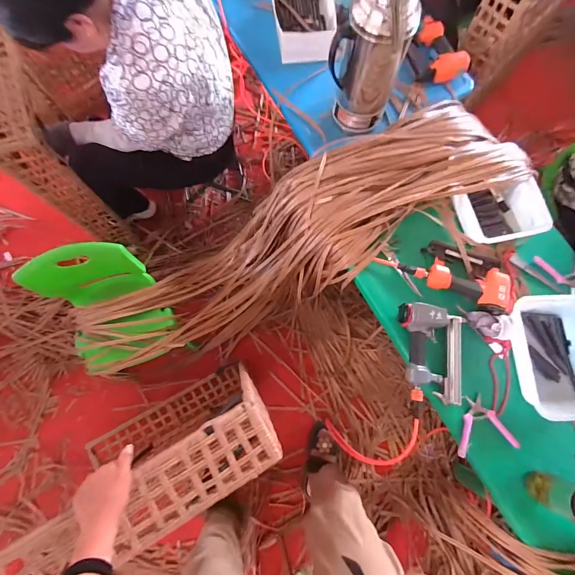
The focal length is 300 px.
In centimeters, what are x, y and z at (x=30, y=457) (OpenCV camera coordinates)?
(-85.8, 57.0, 101.0)

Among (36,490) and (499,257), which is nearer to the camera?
(499,257)

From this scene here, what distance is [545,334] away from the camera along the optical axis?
791 millimetres

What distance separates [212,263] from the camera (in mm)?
1015

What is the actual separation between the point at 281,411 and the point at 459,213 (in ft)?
2.926

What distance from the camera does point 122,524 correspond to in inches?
20.27

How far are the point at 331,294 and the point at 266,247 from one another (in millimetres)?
373

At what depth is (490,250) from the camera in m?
0.824

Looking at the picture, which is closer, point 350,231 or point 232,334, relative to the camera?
point 350,231

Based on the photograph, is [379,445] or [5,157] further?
[379,445]

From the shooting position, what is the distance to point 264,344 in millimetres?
1175

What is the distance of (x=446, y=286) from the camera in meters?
0.777

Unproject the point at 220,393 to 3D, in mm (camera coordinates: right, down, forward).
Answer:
(-247, 392, 1115)

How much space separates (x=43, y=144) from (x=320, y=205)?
70.3 centimetres

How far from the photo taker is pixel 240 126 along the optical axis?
1.411 meters

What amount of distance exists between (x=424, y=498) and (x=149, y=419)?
99.6cm

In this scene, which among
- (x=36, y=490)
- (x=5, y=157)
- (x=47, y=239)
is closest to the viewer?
(x=5, y=157)

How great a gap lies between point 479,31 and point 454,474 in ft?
4.966

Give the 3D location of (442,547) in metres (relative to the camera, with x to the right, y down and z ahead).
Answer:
(0.537, 0.898, 1.044)

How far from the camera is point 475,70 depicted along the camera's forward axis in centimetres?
108.9

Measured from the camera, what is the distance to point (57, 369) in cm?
106.2

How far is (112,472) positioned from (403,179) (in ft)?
2.976

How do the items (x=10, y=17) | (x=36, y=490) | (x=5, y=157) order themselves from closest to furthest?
(x=10, y=17), (x=5, y=157), (x=36, y=490)
